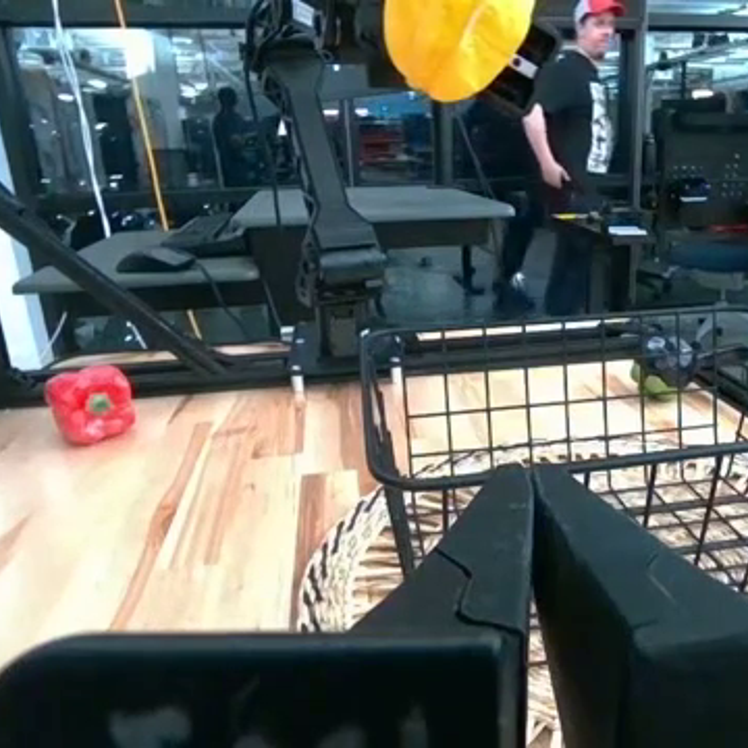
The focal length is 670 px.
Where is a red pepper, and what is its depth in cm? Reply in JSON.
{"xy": [88, 395], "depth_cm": 59.2}
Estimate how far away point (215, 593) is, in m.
0.401
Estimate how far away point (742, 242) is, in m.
2.521
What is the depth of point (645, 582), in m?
0.066
